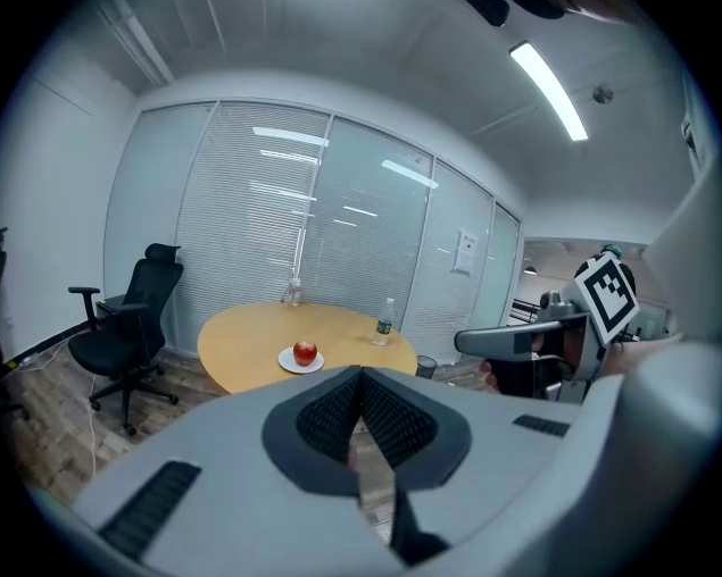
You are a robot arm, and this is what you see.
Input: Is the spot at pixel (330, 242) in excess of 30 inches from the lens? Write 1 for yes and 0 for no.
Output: 1
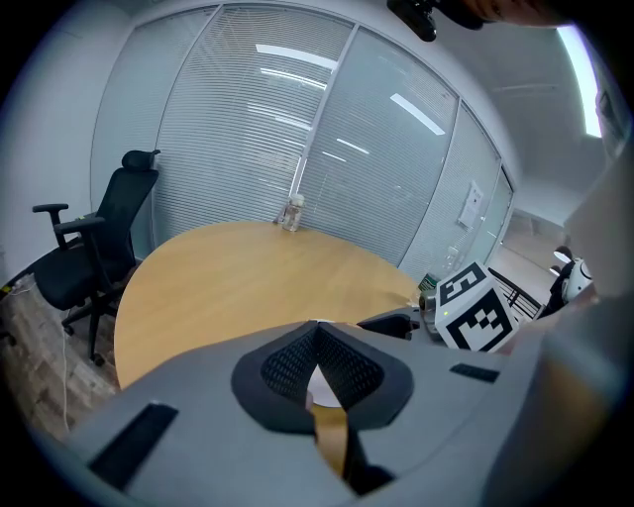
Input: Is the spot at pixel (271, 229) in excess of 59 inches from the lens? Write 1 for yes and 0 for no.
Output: 0
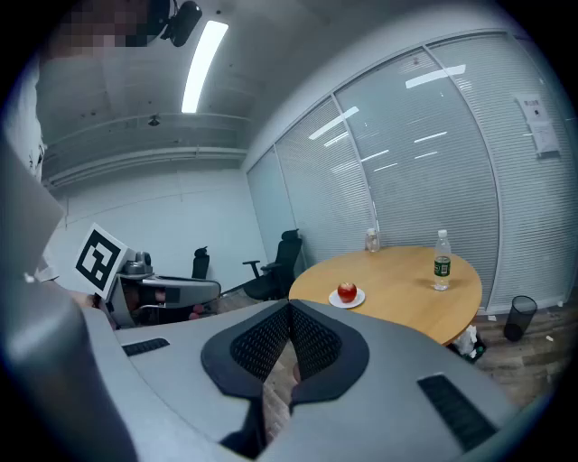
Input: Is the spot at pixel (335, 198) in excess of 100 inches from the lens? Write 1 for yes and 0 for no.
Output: 0
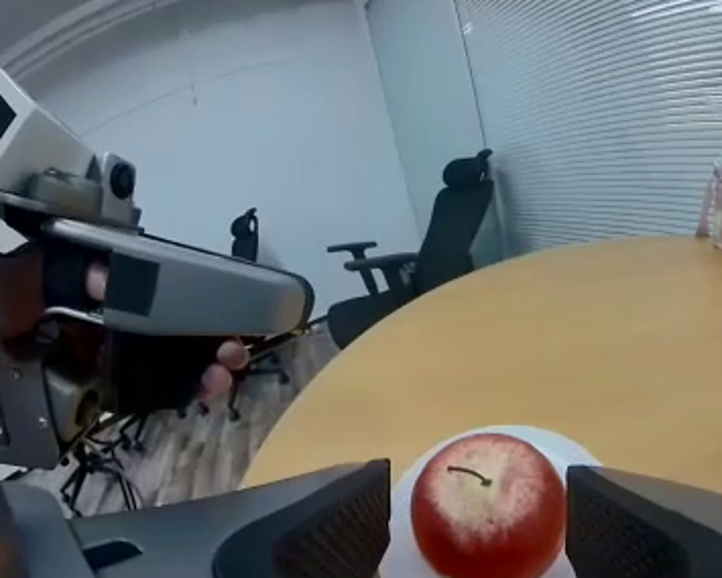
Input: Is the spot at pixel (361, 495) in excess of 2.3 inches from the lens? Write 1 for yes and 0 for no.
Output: 1
